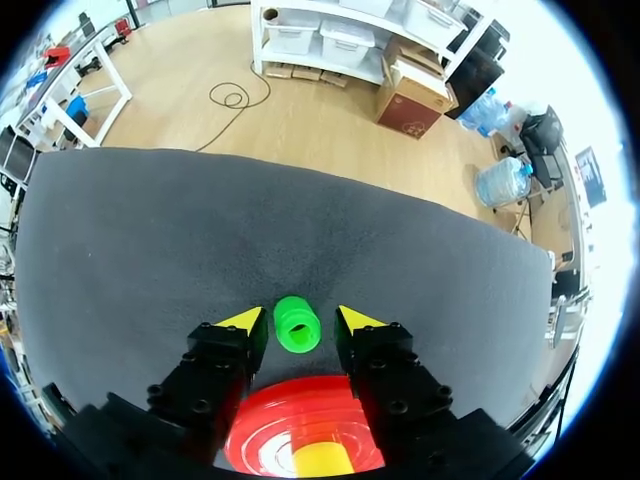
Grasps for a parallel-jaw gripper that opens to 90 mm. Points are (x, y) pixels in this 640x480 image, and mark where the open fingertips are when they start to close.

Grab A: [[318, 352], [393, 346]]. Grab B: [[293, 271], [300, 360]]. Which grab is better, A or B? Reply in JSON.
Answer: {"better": "B", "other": "misses"}

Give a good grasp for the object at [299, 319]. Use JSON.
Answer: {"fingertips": [[259, 325], [327, 309]]}

